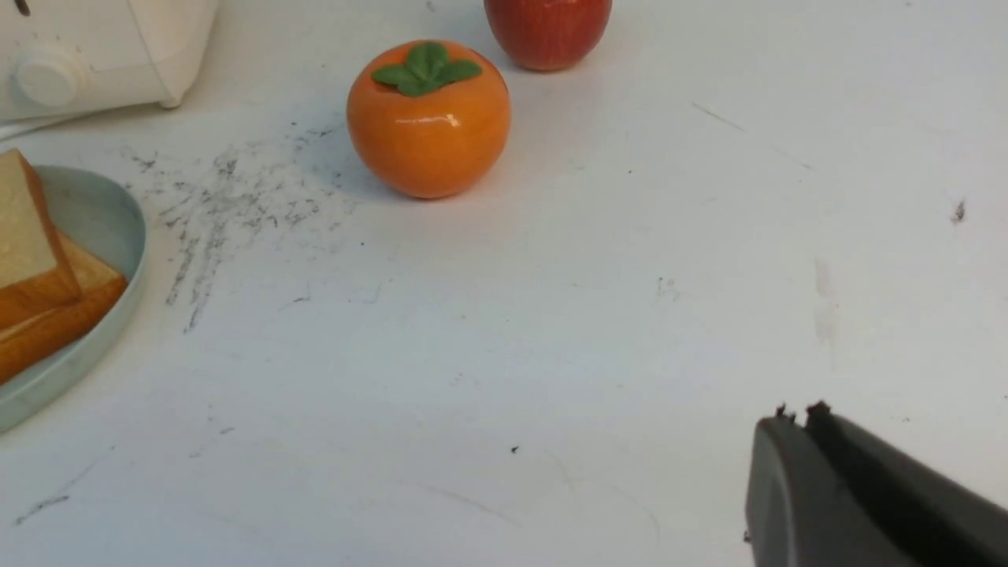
Query: Suppose the plate seen at column 96, row 213 moved straight down the image without any sideways drift. Would it end up in the left half of the frame?
Result: yes
Query: If the toast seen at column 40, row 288 and the orange persimmon were both pushed rightward across the camera's view, which of the orange persimmon or the toast would be in the lead?
Result: the orange persimmon
Query: From the camera's view, which way should the toast be slid if it is meant to get closer to the orange persimmon sideways: right or left?
Result: right
